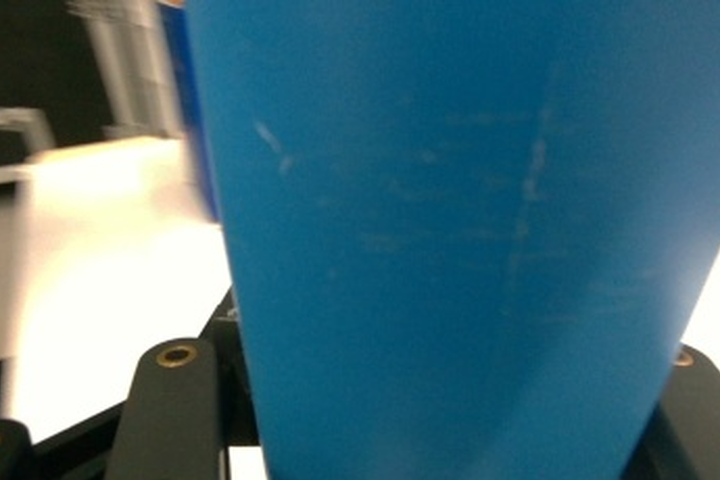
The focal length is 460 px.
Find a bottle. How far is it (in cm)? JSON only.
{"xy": [474, 238], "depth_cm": 4.3}
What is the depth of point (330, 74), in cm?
3.7
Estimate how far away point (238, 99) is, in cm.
4.1
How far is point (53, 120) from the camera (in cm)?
153.4
